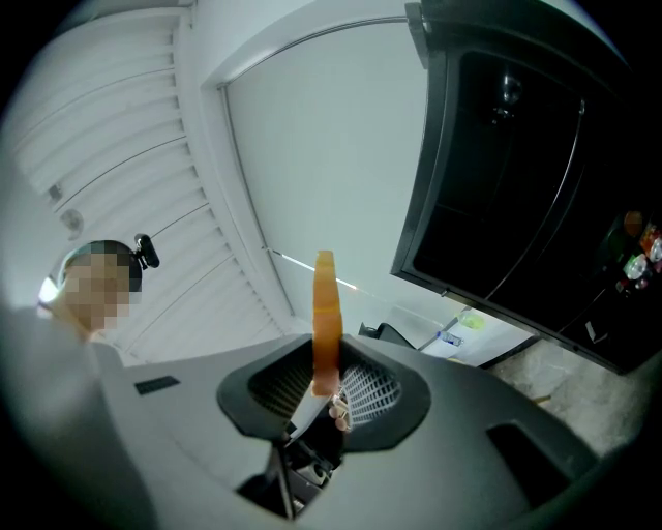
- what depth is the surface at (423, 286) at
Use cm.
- 26.8 cm.
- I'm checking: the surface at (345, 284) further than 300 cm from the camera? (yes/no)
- No.
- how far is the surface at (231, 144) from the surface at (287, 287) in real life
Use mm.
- 1935 mm.
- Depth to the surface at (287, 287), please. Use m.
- 2.324 m.
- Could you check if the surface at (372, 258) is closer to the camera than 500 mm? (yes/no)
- No.
